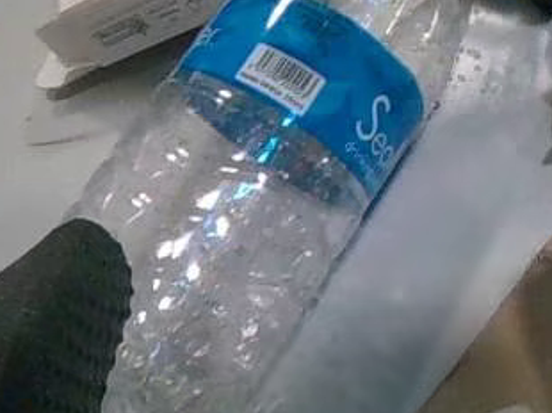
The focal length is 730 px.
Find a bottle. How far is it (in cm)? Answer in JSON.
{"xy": [239, 186], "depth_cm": 13.0}
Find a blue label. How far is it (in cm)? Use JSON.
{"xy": [275, 43], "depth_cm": 13.0}
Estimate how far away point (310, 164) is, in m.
0.132
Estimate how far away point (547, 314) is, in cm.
12.5
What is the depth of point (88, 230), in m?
0.094
